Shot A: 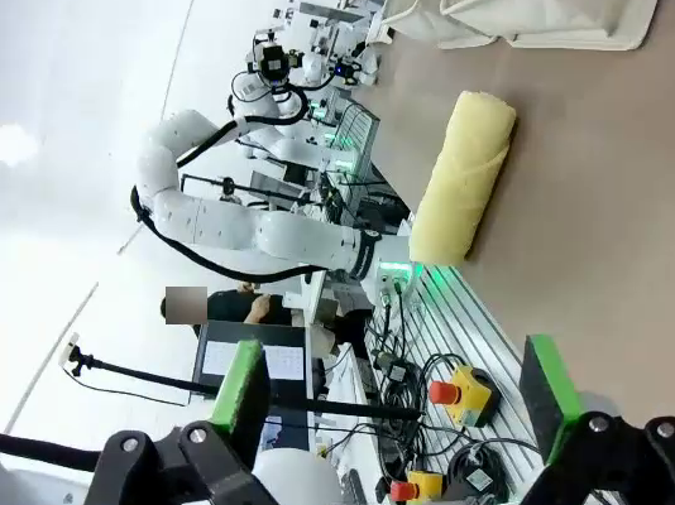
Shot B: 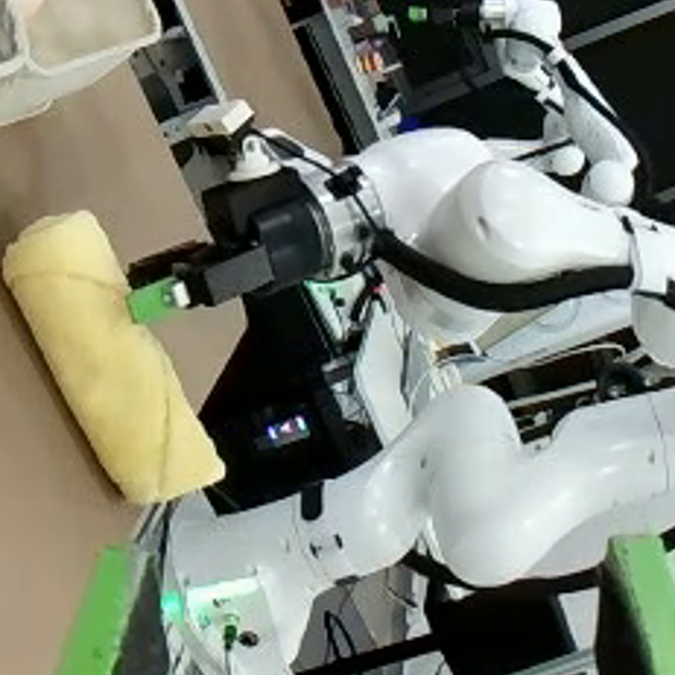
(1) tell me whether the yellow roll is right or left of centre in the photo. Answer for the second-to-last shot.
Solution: Right.
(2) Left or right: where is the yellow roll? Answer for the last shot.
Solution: Left.
